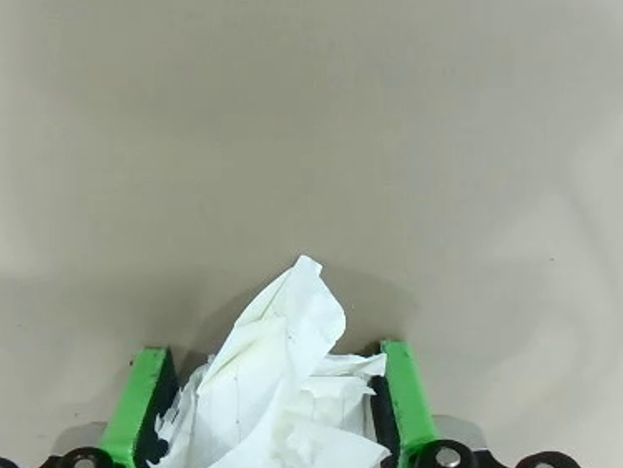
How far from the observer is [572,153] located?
125 millimetres

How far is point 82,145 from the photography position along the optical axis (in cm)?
11.5

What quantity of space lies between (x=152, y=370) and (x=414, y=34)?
0.09 meters

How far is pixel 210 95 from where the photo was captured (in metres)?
0.11

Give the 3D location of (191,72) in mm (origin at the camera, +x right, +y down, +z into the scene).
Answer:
(-23, -30, 110)

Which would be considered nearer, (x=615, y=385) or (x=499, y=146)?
(x=499, y=146)

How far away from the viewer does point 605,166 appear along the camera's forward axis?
0.417 feet

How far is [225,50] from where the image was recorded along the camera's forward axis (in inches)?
4.27

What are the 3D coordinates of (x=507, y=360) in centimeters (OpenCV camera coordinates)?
(5.2, 3.4, 15.4)

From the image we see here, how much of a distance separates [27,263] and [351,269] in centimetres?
7.4

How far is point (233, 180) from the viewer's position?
0.400 ft

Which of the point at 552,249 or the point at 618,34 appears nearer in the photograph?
the point at 618,34

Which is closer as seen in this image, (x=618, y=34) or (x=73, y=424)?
(x=618, y=34)

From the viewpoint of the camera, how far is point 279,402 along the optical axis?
12.3cm

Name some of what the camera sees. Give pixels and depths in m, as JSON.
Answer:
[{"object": "crumpled wad", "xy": [261, 443], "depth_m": 0.120}]

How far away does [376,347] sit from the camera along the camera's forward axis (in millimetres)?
148

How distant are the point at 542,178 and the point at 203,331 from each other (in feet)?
0.28

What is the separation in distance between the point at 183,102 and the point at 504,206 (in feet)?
0.24
